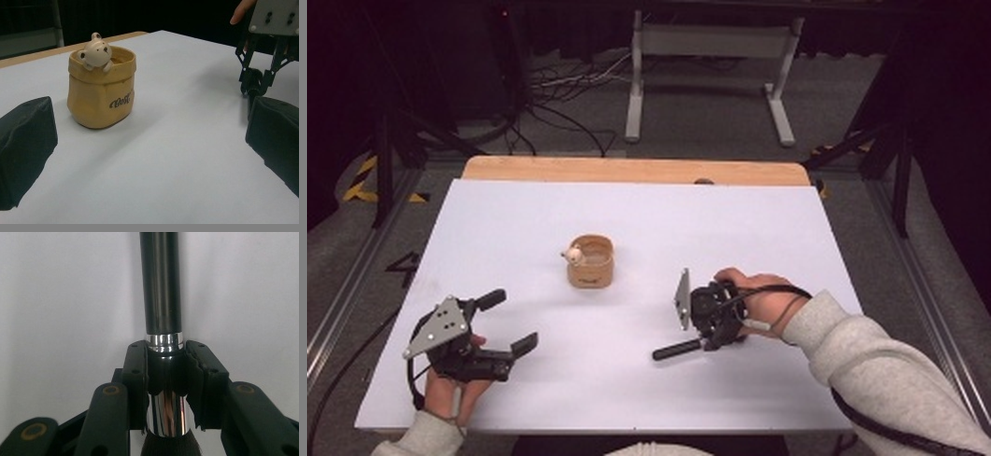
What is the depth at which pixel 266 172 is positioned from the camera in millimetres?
210

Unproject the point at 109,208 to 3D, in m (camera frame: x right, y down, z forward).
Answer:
(-0.033, 0.077, 0.160)

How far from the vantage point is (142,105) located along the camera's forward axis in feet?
0.975

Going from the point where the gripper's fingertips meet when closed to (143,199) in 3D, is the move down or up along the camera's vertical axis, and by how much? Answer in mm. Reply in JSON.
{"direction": "down", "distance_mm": 72}

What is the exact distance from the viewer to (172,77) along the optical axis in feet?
1.285

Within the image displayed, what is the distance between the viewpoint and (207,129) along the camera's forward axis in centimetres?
26.0

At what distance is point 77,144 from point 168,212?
0.116 meters

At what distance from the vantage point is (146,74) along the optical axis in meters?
0.393

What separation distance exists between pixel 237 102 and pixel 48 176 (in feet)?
0.945

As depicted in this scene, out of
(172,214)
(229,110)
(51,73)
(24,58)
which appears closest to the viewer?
(172,214)

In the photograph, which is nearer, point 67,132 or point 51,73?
point 67,132

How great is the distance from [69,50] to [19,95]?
0.277 metres

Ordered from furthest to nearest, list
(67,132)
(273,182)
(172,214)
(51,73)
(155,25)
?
(155,25) → (51,73) → (67,132) → (273,182) → (172,214)

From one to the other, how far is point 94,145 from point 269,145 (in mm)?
174

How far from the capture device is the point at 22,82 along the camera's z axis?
0.318 meters

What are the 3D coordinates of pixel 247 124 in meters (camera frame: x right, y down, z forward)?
(0.131, 0.017, 0.280)

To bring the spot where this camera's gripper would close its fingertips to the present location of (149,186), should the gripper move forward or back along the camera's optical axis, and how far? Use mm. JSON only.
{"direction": "forward", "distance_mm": 70}

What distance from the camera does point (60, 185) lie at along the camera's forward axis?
17.2 cm

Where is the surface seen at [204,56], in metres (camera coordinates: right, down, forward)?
(0.136, -0.140, 0.518)

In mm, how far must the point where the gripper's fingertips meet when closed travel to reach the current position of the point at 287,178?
63

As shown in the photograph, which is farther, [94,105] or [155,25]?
[155,25]

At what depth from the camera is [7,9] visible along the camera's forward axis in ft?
4.883

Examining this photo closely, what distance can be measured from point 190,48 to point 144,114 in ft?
1.218

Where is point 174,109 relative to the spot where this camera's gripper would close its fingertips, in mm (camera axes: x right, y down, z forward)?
(33, -5, 182)

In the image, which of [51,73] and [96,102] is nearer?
[96,102]

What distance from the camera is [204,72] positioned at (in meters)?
0.428
